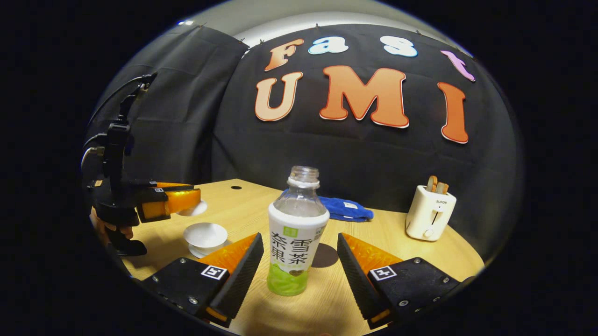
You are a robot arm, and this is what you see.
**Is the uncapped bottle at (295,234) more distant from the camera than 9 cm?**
Yes

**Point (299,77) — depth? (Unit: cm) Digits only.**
63.0

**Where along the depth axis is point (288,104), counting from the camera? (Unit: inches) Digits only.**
26.2

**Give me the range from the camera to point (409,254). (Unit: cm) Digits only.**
24.0

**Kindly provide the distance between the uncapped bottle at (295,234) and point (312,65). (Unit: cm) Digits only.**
84.2

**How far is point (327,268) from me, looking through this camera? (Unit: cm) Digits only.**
23.0

